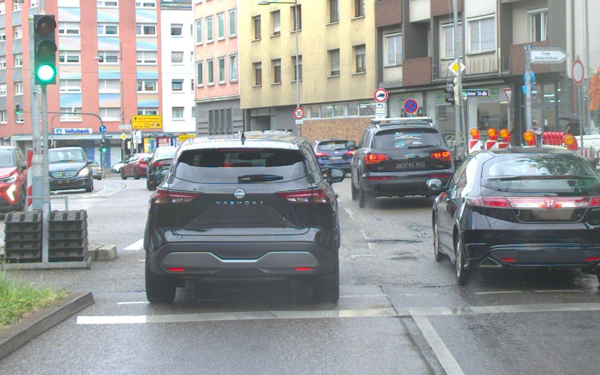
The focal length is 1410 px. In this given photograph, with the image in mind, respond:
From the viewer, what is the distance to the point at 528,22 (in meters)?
56.6

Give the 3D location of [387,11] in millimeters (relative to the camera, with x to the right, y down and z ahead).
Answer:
(4205, -8441, 68114)

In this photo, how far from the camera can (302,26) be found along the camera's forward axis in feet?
259

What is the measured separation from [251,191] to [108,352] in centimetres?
253

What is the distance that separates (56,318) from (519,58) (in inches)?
1850

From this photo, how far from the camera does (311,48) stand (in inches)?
3054

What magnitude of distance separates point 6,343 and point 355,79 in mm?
62498

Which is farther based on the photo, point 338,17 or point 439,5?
point 338,17

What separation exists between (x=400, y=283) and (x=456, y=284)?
0.60m

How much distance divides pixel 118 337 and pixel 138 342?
27 centimetres

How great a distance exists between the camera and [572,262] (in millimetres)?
14109

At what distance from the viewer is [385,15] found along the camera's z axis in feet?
224

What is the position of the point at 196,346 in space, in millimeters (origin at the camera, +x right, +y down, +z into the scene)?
(-777, 1188, 10637)

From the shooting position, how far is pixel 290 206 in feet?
40.5

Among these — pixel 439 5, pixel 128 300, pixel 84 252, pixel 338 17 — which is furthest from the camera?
pixel 338 17

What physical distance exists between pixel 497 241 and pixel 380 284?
157 centimetres

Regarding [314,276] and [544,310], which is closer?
[314,276]

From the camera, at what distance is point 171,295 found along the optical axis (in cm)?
1275

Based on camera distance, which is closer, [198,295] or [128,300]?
[198,295]

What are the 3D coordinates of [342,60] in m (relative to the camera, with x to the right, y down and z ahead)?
(2.24, -6.61, 73.95)

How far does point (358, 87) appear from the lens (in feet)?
234

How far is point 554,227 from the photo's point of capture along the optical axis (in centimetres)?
1414

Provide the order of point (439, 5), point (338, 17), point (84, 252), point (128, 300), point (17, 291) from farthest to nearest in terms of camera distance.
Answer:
point (338, 17) > point (439, 5) > point (84, 252) > point (128, 300) > point (17, 291)
